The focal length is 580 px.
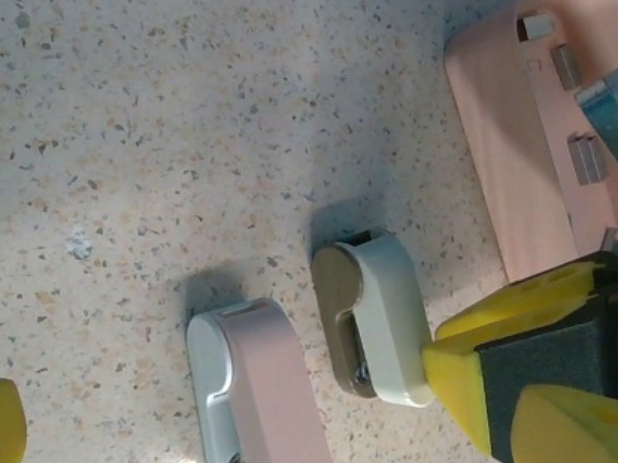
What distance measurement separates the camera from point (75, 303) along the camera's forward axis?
0.574 ft

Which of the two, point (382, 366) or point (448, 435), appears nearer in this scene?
point (382, 366)

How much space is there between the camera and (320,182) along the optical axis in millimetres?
236

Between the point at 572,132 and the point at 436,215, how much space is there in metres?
0.132

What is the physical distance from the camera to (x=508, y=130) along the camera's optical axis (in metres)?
0.269

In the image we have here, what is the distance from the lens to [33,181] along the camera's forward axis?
16.8cm

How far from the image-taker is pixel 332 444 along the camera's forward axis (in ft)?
0.770

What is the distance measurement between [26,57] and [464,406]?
0.577 ft

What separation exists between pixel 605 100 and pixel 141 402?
6.43 inches

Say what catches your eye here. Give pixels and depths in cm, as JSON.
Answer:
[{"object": "pink tray", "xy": [512, 202], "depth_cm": 28.4}, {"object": "staples", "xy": [584, 157], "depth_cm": 35.0}]

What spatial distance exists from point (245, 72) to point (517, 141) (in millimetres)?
130

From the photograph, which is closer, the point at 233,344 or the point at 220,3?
the point at 233,344

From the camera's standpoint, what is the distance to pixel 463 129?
294 millimetres

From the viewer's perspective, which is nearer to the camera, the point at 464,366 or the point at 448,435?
the point at 464,366

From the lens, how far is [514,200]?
0.928 ft

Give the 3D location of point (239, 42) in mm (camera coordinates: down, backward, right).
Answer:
(-72, -215, -26)

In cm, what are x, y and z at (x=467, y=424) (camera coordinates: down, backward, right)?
(6.2, -19.4, 5.0)

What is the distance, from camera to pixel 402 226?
0.866 ft
